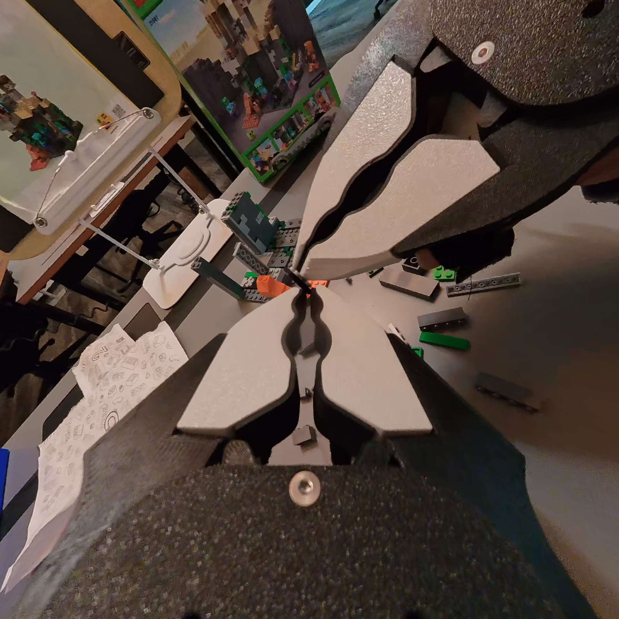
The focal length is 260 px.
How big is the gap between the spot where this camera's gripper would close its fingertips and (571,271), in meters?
0.184

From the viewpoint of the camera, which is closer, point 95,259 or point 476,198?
point 476,198

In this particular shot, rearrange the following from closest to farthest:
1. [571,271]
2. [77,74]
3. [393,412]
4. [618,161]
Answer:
[393,412]
[618,161]
[571,271]
[77,74]

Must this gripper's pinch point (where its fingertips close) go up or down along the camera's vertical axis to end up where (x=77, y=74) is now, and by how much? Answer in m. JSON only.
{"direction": "up", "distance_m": 0.274}

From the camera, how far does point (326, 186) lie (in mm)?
119

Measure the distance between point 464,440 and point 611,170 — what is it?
117mm

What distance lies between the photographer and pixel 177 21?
318mm

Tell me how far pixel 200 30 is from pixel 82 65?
5.89 inches

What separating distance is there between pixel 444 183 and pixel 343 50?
3753mm

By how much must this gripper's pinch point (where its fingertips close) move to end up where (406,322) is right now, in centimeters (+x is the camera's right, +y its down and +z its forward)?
(8.2, 2.0, 7.3)

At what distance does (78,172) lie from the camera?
0.330m

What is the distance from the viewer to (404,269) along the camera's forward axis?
0.776ft

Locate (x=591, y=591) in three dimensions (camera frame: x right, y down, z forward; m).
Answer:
(0.125, 0.125, 0.115)

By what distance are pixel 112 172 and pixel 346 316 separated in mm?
410

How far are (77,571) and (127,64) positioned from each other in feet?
1.638

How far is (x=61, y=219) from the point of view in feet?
1.083

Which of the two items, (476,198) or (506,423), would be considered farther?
(506,423)

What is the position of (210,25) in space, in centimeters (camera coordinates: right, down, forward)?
(-12.7, -36.2, 33.1)

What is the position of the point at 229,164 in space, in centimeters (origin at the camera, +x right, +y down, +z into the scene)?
(-57.5, -103.8, 185.6)

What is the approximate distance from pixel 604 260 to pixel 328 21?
513.9 centimetres

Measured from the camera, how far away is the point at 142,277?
2319mm

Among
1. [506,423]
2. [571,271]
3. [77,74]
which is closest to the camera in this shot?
[506,423]

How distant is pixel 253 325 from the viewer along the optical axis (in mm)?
98

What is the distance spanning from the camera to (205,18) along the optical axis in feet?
1.069

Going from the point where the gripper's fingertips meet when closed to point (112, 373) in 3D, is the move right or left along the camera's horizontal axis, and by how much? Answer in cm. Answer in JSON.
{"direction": "left", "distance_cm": 27.8}

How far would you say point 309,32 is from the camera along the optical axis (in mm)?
372

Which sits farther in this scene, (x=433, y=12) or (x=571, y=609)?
(x=433, y=12)
